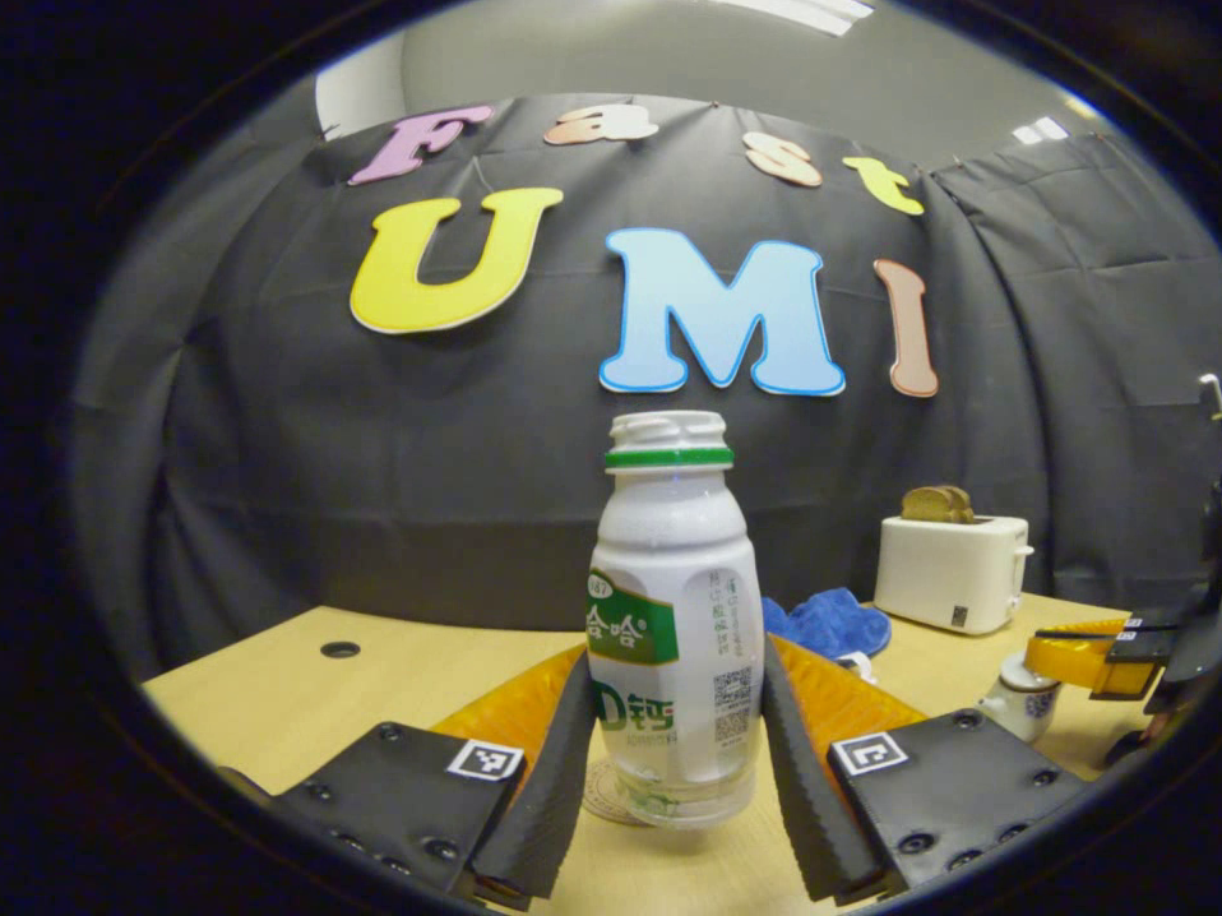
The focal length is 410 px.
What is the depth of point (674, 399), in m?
0.56
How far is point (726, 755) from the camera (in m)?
0.10
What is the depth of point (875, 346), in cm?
64.9
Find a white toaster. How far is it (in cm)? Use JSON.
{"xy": [948, 563], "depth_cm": 46.0}
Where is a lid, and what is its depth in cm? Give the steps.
Location: (663, 439)
Endpoints: (613, 440), (722, 438)
Size in the image = sqrt((722 - 613)^2 + (440 - 438)^2) = 109 px
Physical size ≈ 3.2 cm
Depth = focal length * physical size / size in the image = 410 * 3.2 / 109 = 12.0 cm
